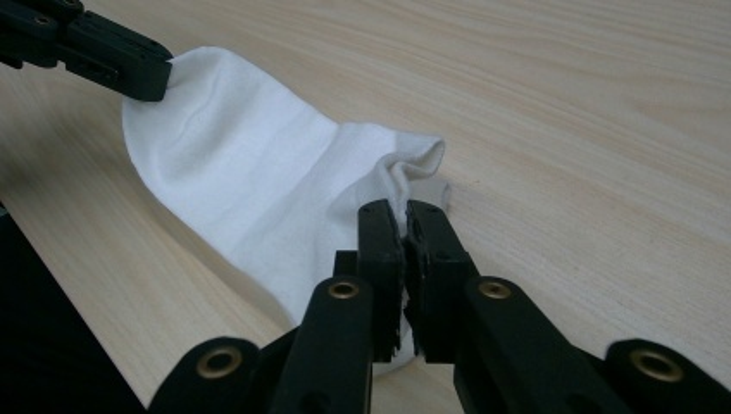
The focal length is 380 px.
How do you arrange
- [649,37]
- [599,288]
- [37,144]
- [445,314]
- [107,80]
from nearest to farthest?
1. [445,314]
2. [599,288]
3. [107,80]
4. [649,37]
5. [37,144]

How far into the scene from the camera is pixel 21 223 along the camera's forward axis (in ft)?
0.696

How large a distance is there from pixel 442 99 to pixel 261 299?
0.455ft

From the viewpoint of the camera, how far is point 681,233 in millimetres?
148

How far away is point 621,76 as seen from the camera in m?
0.192

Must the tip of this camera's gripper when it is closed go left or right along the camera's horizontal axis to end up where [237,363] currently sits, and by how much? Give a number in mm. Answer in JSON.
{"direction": "left", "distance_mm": 28}

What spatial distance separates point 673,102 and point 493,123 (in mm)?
84

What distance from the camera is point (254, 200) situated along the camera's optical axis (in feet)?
0.576

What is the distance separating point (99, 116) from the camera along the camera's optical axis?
25.0 centimetres

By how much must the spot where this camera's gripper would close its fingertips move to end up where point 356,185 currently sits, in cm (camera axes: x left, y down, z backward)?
(1.2, -1.4, -2.6)

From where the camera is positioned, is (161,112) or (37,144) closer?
(161,112)

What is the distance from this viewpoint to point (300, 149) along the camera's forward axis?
18.1 cm

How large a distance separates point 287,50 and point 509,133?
155mm

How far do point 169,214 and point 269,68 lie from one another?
0.113m

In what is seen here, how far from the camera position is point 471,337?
0.220ft

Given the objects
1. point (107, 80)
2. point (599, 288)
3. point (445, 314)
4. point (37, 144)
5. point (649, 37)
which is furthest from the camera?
point (37, 144)

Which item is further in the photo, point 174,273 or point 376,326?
point 174,273

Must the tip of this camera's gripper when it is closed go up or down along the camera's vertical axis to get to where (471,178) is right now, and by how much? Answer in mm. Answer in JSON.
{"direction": "up", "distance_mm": 20}

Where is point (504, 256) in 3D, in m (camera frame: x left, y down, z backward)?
(-0.058, 0.021, -0.156)

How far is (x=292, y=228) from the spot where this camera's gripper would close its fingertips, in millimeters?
60

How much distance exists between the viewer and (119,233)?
0.197m

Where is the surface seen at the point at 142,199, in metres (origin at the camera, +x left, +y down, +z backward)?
(0.123, -0.004, -0.206)

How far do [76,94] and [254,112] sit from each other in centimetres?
17.4

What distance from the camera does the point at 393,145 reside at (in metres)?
0.140

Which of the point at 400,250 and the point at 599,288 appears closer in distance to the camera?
the point at 400,250

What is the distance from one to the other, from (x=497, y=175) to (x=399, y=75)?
8.7 cm

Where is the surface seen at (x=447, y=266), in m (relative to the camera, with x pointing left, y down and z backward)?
(-0.016, 0.012, -0.073)
